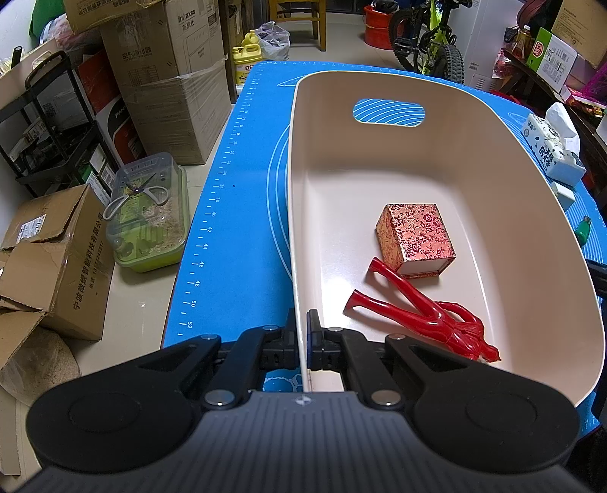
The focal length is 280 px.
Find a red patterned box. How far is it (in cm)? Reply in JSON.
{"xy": [415, 237], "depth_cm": 22.8}
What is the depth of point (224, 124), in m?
1.068
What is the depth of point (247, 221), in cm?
27.9
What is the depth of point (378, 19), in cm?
149.9
